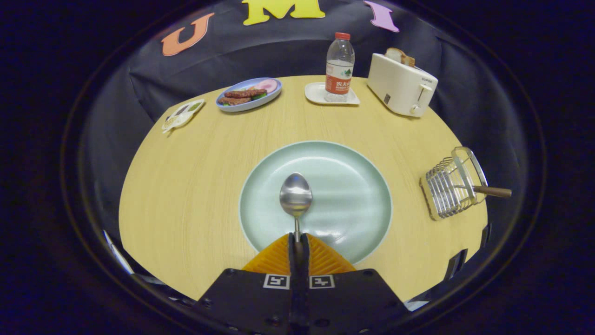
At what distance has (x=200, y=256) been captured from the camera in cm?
15.6

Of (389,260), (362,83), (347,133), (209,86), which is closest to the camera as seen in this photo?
(389,260)

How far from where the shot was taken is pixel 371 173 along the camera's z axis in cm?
21.2

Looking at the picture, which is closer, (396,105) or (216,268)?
(216,268)

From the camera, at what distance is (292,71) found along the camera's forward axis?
51.0cm

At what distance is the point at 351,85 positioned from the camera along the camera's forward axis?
0.417m

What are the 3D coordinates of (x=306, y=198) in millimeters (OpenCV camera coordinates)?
(5, 39, 181)

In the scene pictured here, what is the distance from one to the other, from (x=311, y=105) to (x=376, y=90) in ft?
0.737

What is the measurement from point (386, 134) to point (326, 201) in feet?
0.729

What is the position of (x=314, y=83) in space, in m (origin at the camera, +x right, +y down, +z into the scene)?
(0.040, -0.315, 0.396)

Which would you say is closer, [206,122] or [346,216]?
[346,216]

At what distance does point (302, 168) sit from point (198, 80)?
0.740 metres

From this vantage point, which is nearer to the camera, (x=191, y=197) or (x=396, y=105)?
(x=191, y=197)

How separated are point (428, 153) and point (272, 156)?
339mm

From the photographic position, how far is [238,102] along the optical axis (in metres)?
0.328

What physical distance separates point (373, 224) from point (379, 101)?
397mm

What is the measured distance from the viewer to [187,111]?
369 millimetres

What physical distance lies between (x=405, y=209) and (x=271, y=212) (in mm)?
208

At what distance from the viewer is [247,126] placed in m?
0.316

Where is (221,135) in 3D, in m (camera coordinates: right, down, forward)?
(-0.189, -0.094, 0.307)

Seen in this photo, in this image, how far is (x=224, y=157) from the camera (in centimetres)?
26.9

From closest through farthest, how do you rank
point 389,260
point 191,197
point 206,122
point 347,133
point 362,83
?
1. point 389,260
2. point 191,197
3. point 347,133
4. point 206,122
5. point 362,83

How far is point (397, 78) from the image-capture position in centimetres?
22.7
